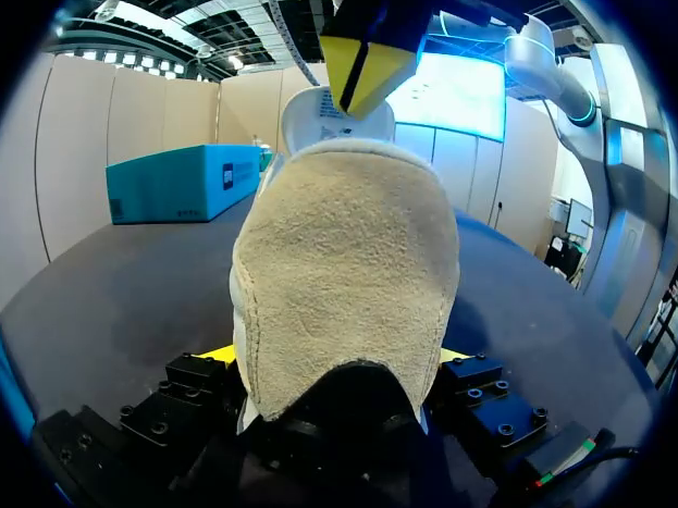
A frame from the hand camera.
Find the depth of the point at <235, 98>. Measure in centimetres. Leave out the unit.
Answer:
205.8
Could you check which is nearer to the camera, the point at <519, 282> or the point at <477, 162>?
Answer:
point at <519, 282>
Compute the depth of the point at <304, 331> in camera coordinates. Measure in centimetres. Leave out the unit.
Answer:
5.8
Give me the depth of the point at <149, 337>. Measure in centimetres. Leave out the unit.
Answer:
12.2
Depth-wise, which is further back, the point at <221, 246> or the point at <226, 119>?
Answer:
point at <226, 119>
